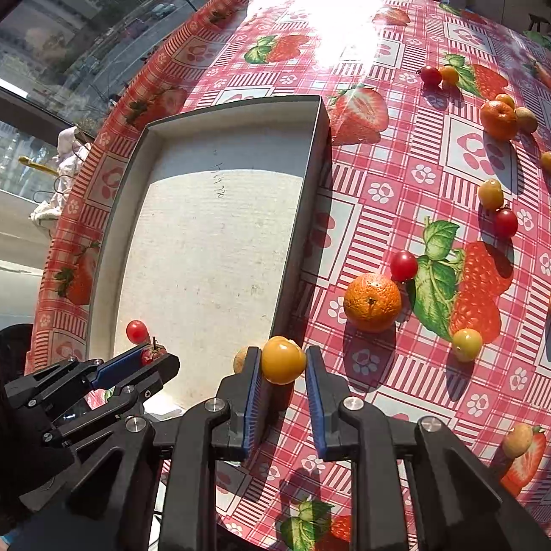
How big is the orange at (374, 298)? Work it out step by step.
Physical span ≈ 3.5 cm
Opposite edges: (359, 329), (385, 276)
Span in pixels = √((385 - 359)² + (329 - 276)²) = 59 px
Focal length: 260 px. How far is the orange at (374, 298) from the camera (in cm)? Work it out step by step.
Depth = focal length × physical span / span in pixels = 260 × 3.5 / 59 = 15.4 cm
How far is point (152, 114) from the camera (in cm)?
25.9
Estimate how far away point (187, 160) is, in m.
0.236
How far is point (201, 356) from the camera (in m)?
0.207
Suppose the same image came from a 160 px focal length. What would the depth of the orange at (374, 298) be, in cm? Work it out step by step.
Depth = focal length × physical span / span in pixels = 160 × 3.5 / 59 = 9.5 cm
